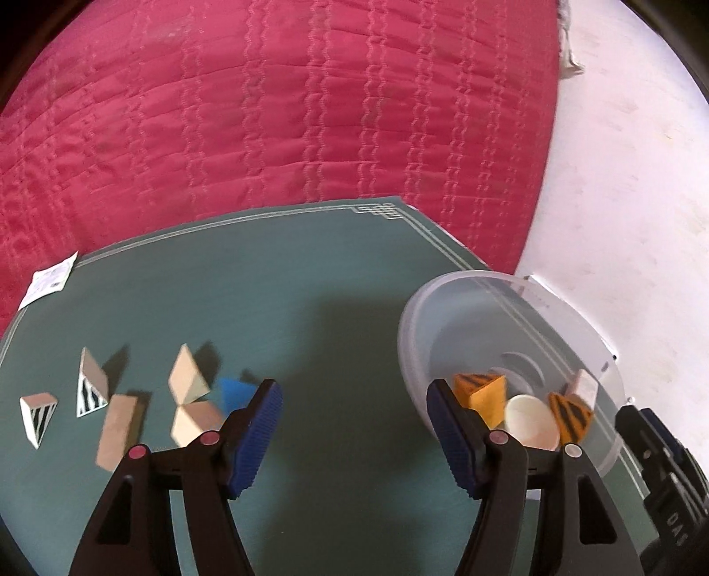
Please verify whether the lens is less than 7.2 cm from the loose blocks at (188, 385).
Nope
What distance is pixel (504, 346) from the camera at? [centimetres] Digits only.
22.9
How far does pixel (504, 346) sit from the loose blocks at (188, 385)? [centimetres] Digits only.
26.5
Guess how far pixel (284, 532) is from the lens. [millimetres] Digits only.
111
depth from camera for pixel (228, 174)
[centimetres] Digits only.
37.1
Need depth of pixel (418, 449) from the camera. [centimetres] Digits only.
15.8
